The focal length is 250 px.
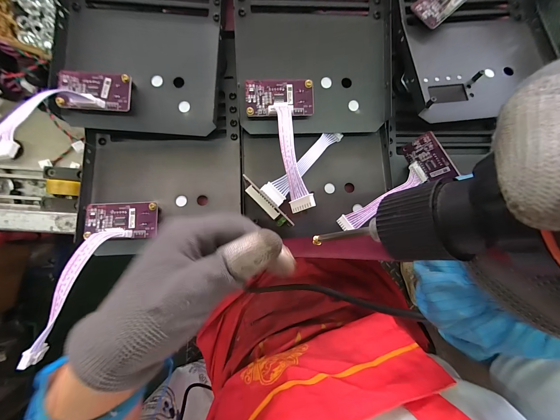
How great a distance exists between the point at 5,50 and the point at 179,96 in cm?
25.6

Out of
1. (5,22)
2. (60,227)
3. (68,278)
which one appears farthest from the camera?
(5,22)

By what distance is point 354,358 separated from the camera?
0.770 ft

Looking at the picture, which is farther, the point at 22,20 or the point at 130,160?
the point at 22,20

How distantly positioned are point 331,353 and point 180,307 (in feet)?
0.61

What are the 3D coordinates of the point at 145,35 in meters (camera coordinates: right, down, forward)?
(-0.131, -0.170, 0.241)

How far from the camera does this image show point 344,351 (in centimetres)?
24.9

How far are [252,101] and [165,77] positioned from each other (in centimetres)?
9.0

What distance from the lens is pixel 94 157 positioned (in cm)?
25.2

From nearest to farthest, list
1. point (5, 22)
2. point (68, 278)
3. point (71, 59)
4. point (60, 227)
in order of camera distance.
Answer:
point (68, 278), point (71, 59), point (60, 227), point (5, 22)

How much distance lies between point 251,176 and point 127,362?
0.573ft

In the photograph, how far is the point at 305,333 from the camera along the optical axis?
0.943 feet

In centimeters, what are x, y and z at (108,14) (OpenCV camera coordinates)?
(-16.9, -19.3, 24.3)

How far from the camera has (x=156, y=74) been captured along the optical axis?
23.9 cm

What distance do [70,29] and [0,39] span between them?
144 mm

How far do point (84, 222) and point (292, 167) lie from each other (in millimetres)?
201

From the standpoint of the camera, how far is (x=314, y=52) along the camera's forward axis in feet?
0.85

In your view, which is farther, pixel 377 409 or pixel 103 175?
pixel 103 175

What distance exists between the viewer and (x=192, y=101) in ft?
0.79

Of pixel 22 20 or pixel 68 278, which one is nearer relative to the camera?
pixel 68 278

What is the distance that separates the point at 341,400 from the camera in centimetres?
19.2

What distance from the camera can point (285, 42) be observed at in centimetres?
25.6

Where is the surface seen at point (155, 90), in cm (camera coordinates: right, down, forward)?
(-12.2, -11.6, 24.0)
